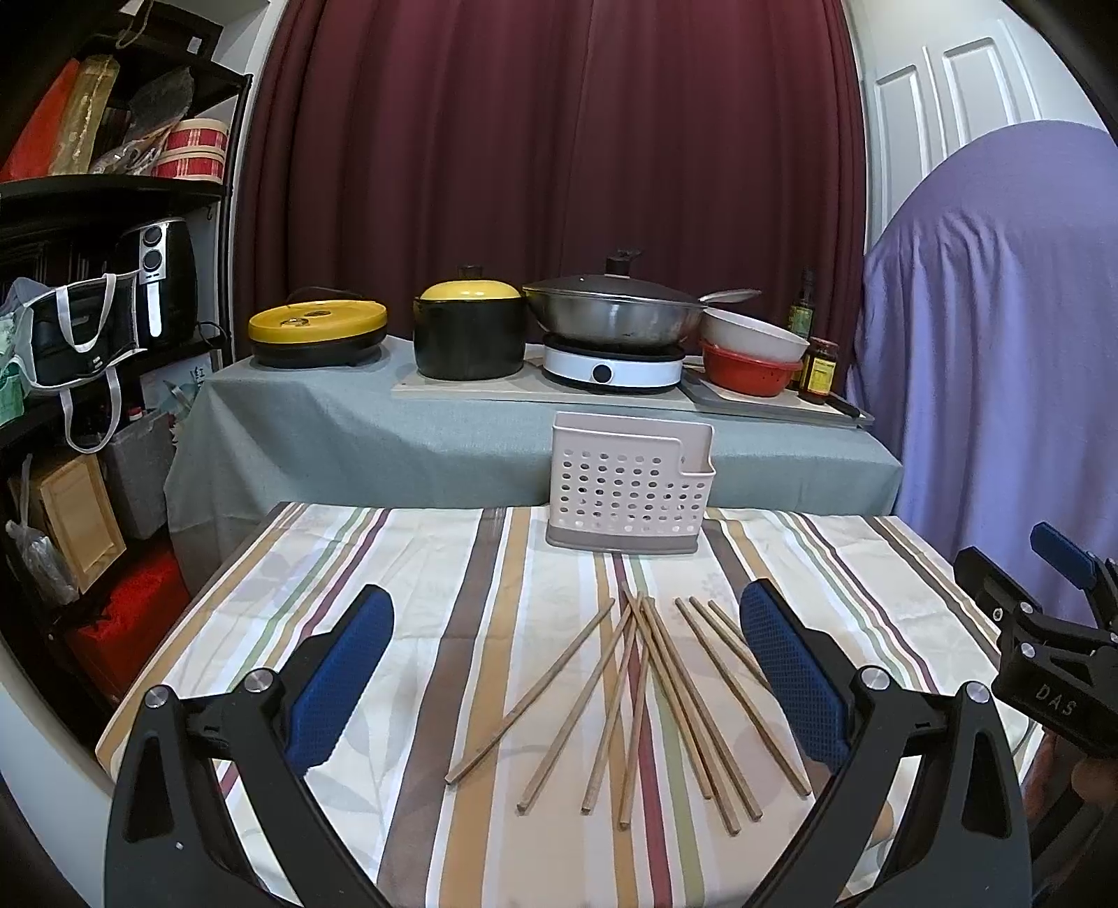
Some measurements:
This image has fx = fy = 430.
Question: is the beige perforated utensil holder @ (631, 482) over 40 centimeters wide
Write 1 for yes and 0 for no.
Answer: 0

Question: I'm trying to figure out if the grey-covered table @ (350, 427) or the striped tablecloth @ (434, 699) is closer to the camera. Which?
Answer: The striped tablecloth is nearer.

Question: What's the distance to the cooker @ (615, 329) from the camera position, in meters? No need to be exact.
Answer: It's roughly 0.63 meters from the lens.

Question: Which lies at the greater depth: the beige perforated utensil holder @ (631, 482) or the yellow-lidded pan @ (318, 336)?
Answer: The yellow-lidded pan is more distant.

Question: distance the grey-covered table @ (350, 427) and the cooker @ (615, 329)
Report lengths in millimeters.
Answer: 444 millimeters or so.

